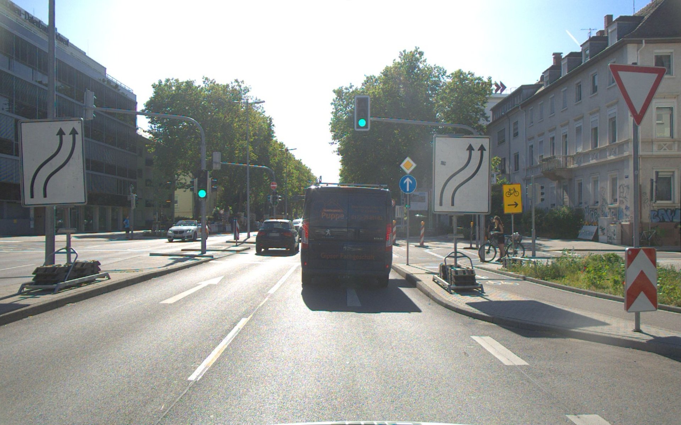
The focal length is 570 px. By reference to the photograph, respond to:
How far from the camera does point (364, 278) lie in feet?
42.1

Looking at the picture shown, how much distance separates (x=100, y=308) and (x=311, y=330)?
3869 mm

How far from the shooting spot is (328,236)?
12151 mm

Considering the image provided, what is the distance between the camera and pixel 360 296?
1133 cm

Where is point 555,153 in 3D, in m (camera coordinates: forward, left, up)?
(45.69, -16.72, 4.25)

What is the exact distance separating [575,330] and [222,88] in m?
70.8

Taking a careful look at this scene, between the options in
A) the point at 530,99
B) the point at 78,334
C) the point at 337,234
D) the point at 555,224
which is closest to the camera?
the point at 78,334

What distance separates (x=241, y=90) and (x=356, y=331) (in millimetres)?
68583

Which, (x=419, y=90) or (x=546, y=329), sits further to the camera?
(x=419, y=90)

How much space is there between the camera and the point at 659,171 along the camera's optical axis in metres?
34.1

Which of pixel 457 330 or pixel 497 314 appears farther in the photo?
pixel 497 314

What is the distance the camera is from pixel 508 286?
13.3 meters

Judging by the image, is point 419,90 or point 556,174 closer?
point 556,174

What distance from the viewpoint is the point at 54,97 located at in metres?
53.7

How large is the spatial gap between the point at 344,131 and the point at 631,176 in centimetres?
3584

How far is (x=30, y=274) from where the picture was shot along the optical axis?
15513 mm

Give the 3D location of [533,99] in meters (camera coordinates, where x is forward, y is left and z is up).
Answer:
(49.44, -16.20, 9.04)

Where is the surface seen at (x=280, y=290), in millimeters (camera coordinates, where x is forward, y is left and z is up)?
(11768, 1343, -1609)

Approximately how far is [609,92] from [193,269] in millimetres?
30516

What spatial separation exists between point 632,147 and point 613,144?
1.93 meters

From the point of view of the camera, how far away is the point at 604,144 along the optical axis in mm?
37313

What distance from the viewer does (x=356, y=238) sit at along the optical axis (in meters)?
12.2

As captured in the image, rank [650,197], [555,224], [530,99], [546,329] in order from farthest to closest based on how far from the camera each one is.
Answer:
[530,99] → [555,224] → [650,197] → [546,329]
